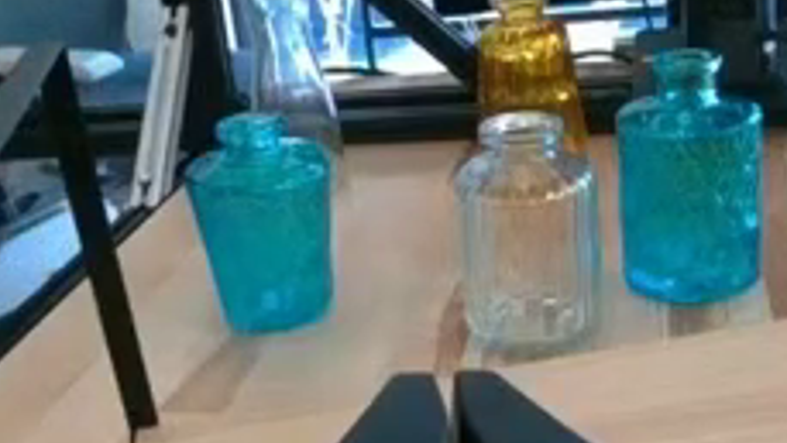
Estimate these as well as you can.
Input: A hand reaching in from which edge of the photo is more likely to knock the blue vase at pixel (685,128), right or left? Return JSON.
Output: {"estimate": "right"}
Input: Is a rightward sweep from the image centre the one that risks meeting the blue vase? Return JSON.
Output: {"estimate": "yes"}
